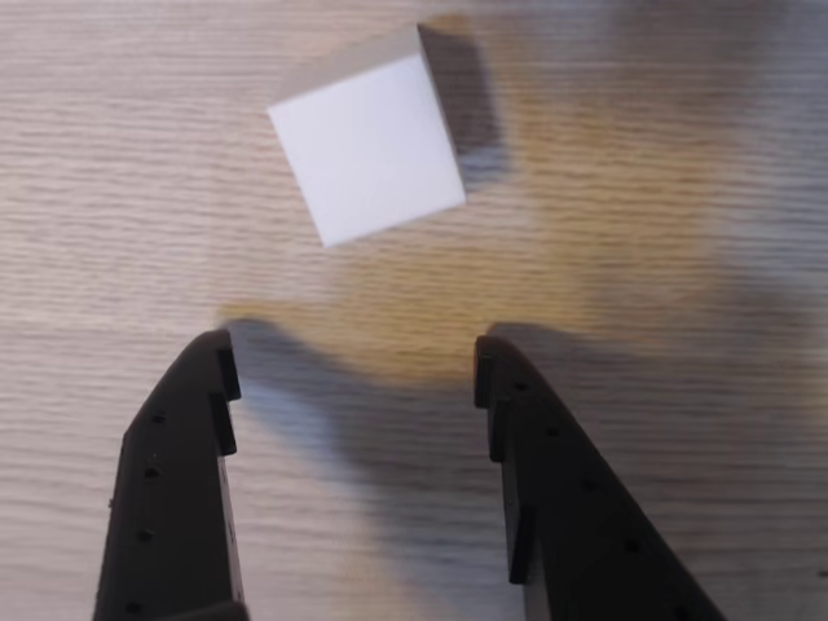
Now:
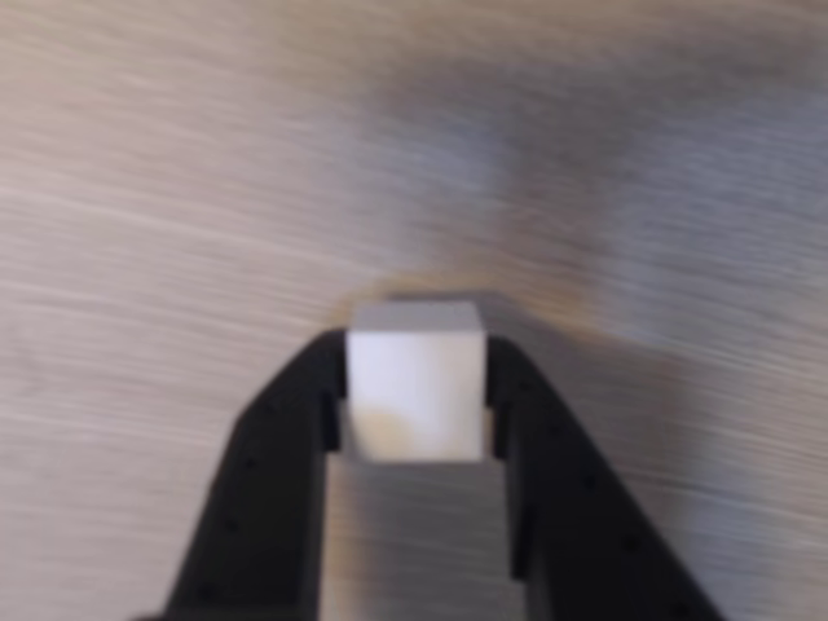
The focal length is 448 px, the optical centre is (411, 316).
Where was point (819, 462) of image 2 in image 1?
out of view
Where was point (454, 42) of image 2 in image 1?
out of view
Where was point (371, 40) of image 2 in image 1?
out of view
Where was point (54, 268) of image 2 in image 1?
out of view
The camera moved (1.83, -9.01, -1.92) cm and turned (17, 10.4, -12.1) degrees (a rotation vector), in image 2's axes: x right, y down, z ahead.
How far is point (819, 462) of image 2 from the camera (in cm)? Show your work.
In image 1: out of view, so can't triangulate
Estimated depth ≈ 13.5 cm
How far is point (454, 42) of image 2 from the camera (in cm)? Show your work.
In image 1: out of view, so can't triangulate
Estimated depth ≈ 11.1 cm
